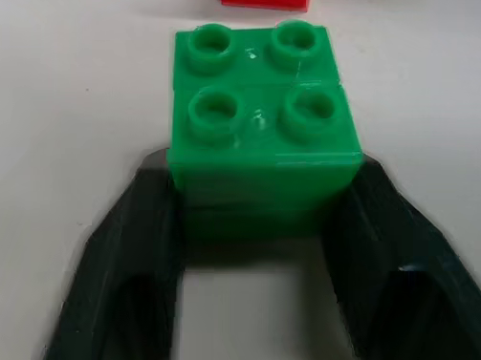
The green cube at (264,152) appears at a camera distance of 7cm.
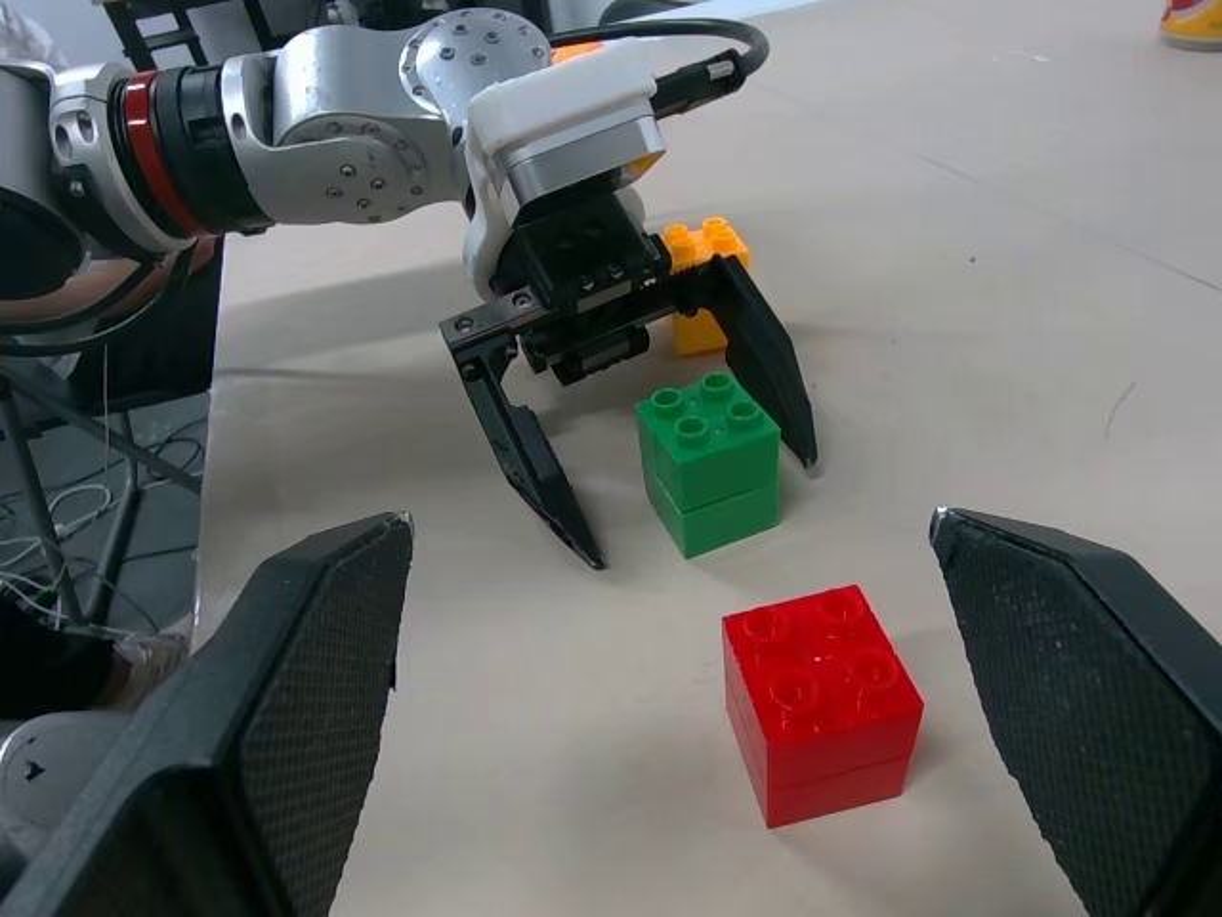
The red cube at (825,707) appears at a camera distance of 13cm.
